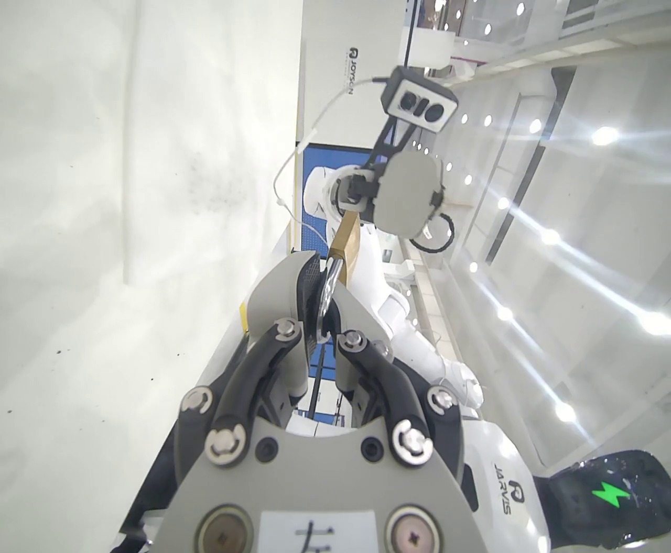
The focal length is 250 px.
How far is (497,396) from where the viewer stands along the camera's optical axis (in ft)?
20.864

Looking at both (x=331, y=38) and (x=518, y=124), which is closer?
(x=331, y=38)

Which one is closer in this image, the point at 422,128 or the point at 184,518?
the point at 184,518

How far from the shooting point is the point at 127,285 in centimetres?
18.9

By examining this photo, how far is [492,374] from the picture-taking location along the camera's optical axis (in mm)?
6663

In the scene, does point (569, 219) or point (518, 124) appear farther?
point (518, 124)

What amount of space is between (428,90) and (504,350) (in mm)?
8392

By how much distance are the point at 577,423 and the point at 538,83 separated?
903.4 centimetres

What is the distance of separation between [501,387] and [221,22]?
8.400m

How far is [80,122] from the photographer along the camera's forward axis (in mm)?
130

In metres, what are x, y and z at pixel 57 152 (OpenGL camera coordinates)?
(-0.144, 0.067, -0.122)

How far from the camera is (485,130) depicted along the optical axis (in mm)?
8358

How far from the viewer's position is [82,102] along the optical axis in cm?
12.8

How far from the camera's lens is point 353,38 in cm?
223.8

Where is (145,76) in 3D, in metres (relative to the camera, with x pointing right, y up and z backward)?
(-0.127, 0.141, -0.164)

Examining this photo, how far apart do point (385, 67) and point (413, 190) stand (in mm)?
2963

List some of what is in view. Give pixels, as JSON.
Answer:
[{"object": "brass padlock", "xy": [346, 241]}]

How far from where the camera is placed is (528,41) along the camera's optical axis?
611.9 cm
